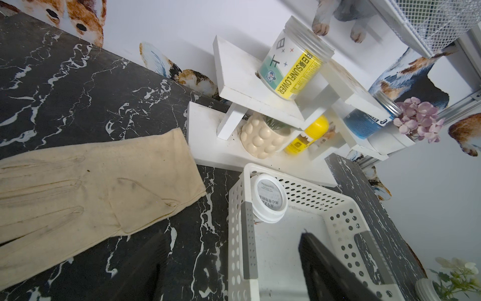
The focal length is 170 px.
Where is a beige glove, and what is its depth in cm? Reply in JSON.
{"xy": [79, 195], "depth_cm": 19.4}
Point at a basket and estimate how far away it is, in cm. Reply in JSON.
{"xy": [323, 212], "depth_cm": 39.4}
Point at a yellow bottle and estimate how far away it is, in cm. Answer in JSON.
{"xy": [316, 130], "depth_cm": 40.9}
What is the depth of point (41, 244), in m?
0.159
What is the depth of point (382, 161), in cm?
73.9
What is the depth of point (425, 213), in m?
0.599
